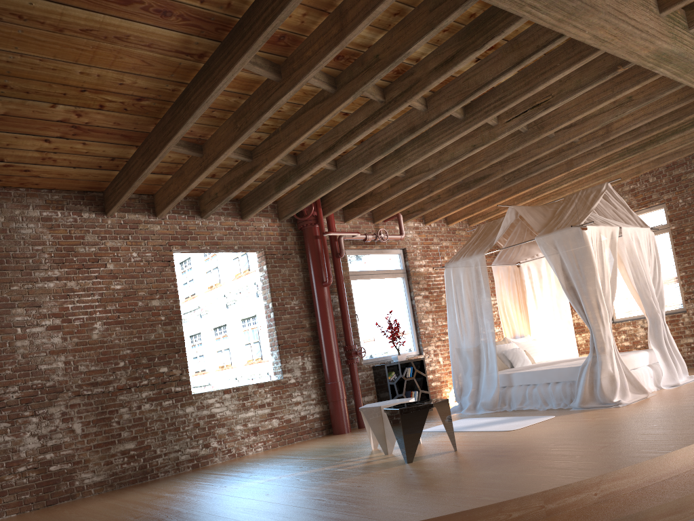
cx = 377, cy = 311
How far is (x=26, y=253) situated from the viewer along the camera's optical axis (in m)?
6.36

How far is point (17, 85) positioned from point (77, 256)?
7.96 feet

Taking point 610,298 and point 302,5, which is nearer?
point 302,5

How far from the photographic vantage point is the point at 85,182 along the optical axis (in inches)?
260

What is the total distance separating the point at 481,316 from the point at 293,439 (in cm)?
304

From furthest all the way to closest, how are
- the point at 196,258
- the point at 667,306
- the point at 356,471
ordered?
the point at 196,258
the point at 667,306
the point at 356,471

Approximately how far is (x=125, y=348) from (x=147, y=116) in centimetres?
273

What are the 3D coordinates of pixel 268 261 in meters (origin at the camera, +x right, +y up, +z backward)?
(-1.50, 0.70, -8.26)

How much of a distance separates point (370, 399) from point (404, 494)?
4.84 metres

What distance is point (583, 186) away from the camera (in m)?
9.99

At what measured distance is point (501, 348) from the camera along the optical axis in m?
8.80

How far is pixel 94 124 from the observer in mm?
5407

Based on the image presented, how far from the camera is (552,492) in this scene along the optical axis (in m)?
3.71

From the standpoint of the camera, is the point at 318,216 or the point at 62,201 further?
the point at 318,216

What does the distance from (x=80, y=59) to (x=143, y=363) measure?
11.7ft

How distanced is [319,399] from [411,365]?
5.40 ft

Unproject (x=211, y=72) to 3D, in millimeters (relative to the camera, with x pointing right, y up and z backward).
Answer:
(-1320, 1893, -4733)

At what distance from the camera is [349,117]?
623 cm

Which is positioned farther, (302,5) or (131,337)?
(131,337)

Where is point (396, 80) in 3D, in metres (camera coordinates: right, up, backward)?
(0.17, 2.20, -5.67)

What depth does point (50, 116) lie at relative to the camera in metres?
5.13

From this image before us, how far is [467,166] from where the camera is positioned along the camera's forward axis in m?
8.08

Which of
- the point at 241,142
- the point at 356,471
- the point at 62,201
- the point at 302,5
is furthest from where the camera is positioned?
the point at 62,201
